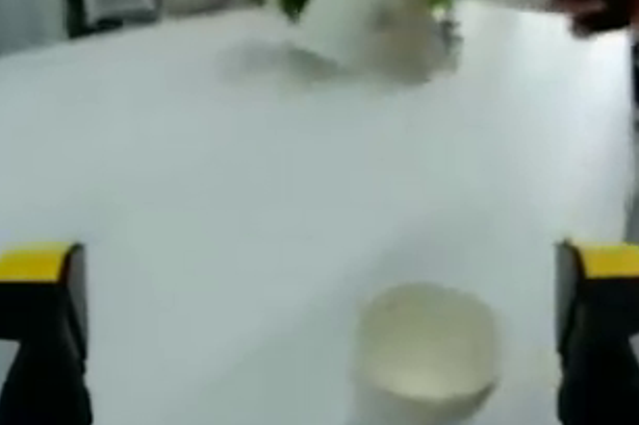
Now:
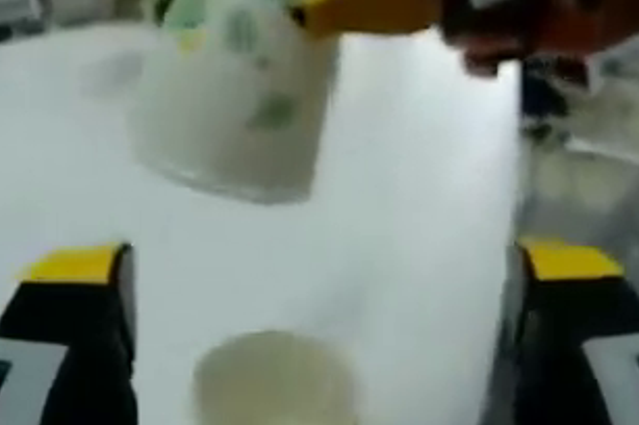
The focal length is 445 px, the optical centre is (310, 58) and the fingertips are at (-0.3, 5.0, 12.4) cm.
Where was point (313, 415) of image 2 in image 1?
[458, 362]
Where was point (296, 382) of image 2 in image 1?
[445, 329]
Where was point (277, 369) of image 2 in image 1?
[428, 318]
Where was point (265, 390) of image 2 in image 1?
[416, 337]
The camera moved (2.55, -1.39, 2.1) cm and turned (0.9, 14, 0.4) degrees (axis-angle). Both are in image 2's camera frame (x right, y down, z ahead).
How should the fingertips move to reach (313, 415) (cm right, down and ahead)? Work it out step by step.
In image 1: (458, 362)
Lens distortion: too large to triangulate
Estimated depth ~ 13.6 cm
Right of the camera ~ 0.1 cm
Down from the camera ~ 14.3 cm
From the fingertips = (right, down, depth) - fingertips = (0.1, 14.3, 13.6) - (-0.3, 5.0, 12.4) = (0.4, 9.3, 1.2) cm
Would the fingertips close on that exact spot? no
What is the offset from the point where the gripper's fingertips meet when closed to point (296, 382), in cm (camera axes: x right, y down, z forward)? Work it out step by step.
In image 1: (445, 329)
Lens distortion: too large to triangulate
Estimated depth ~ 15.4 cm
Right of the camera ~ -0.6 cm
Down from the camera ~ 13.9 cm
From the fingertips = (right, down, depth) - fingertips = (-0.6, 13.9, 15.4) - (-0.3, 5.0, 12.4) = (-0.3, 8.9, 3.0) cm
Would the fingertips close on that exact spot? no
